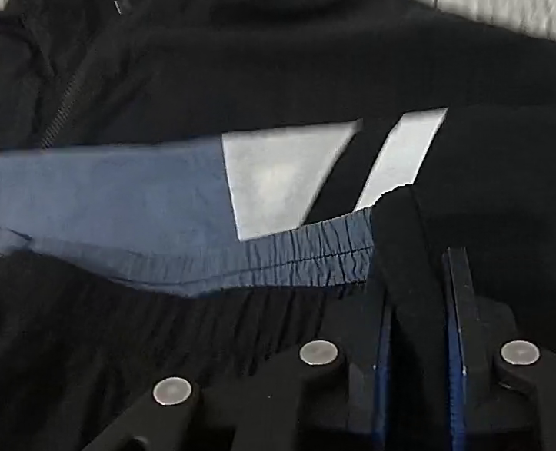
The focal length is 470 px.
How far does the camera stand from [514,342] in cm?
7.5

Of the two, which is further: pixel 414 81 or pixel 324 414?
pixel 414 81

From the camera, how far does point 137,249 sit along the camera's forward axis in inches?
7.09

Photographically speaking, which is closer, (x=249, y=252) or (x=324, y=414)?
(x=324, y=414)

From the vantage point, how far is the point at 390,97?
184 mm

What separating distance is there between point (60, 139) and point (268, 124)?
0.362ft

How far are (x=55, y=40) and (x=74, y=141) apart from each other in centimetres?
8.6

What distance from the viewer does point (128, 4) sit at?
0.815ft

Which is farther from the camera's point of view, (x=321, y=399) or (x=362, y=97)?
(x=362, y=97)

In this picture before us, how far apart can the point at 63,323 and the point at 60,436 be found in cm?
4.3

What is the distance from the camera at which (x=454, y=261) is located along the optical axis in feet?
0.33

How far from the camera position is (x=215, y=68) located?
0.21 meters

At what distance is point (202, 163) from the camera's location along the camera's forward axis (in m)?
0.19

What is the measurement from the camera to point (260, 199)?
0.581 ft

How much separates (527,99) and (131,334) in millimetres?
177

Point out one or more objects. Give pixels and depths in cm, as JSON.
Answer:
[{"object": "elastic hem", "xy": [301, 247], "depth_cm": 15.3}]

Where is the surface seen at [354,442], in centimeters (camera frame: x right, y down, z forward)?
(1.0, 3.5, 6.9)

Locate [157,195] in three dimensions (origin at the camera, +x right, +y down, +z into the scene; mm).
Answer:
(-49, -10, 189)
